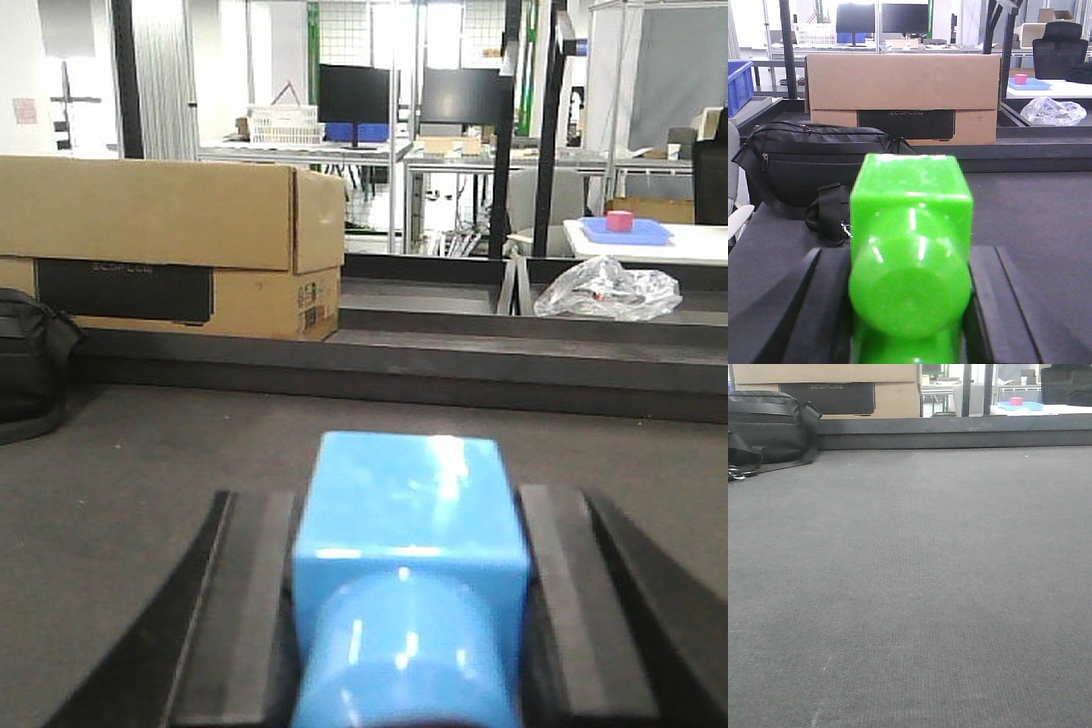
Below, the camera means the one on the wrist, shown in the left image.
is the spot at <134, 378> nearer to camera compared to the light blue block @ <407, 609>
No
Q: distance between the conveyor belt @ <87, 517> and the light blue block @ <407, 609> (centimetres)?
68.1 cm
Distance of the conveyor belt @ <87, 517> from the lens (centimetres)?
70.5 cm
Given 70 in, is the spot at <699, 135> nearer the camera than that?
No
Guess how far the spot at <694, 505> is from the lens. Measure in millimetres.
707 mm
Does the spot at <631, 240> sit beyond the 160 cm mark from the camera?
Yes
